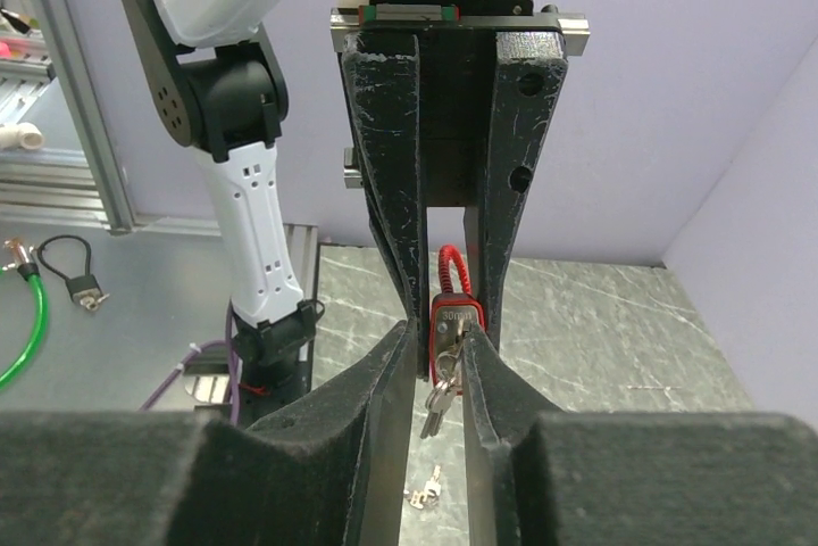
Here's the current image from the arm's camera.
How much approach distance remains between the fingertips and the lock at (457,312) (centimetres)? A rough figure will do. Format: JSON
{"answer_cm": 2}
